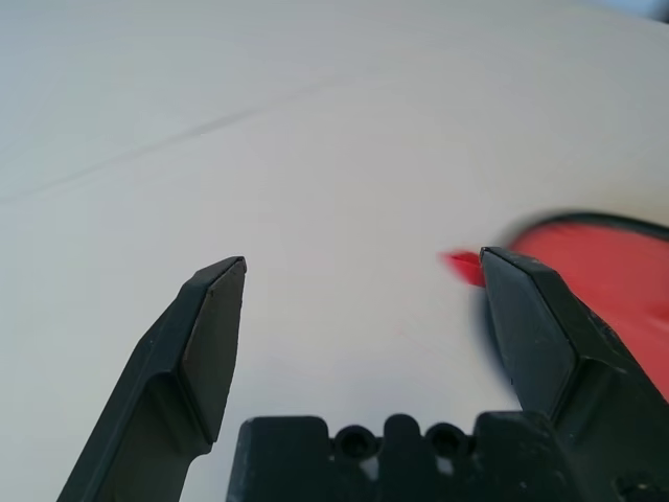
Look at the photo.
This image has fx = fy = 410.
the spot at pixel (436, 207) distance from viewpoint ... 12.8 inches
camera range to the case seen at (616, 252) ... 11.5 inches
distance camera to the spot at pixel (129, 165) ... 13.8 inches
lens-to-spot at pixel (296, 182) distance ... 13.4 inches
shallower of the spot at pixel (48, 433) and the spot at pixel (115, 316) ... The spot at pixel (48, 433)
